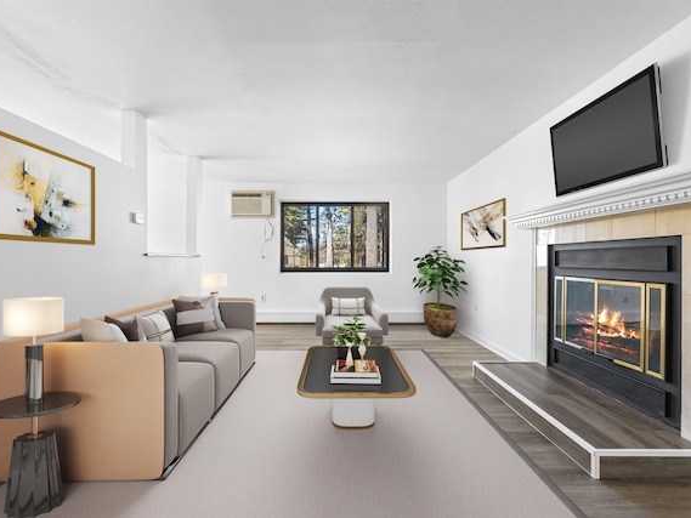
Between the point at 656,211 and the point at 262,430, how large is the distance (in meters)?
3.09

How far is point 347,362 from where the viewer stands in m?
2.64

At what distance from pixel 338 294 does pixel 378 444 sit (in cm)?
326

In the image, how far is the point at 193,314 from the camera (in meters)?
3.62

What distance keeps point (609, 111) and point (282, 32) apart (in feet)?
7.80

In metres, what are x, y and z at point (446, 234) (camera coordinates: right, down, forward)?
(1.87, -0.45, 6.94)

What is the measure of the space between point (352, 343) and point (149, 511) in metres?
1.62

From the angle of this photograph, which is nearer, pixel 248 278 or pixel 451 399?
pixel 451 399

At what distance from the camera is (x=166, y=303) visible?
388 centimetres

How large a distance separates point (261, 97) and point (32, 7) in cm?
157

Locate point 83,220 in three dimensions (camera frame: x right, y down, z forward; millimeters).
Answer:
(-2066, -306, 2836)

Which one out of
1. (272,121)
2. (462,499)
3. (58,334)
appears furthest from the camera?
(272,121)

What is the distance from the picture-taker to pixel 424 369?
411cm

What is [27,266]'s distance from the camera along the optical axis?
230 centimetres

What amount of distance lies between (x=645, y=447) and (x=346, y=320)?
3.11 metres

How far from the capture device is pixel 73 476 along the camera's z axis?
78.2 inches

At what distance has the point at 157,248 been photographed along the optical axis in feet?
21.9

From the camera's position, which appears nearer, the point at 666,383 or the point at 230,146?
the point at 666,383

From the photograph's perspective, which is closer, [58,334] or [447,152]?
[58,334]

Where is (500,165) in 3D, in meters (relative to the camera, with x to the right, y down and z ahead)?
(1.95, -1.18, 4.72)

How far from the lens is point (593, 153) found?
296 cm

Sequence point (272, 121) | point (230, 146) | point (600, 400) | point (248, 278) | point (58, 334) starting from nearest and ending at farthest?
1. point (58, 334)
2. point (600, 400)
3. point (272, 121)
4. point (230, 146)
5. point (248, 278)

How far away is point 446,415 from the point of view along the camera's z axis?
290 cm
